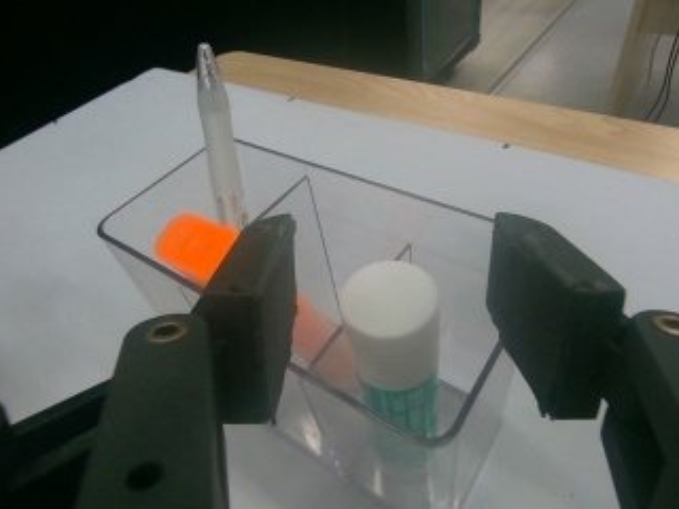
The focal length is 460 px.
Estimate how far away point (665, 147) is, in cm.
34.2
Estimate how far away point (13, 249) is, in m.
0.313
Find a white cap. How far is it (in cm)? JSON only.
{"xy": [389, 293], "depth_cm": 11.7}
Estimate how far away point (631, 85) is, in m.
1.474
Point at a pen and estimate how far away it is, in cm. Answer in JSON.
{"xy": [213, 92], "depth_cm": 16.5}
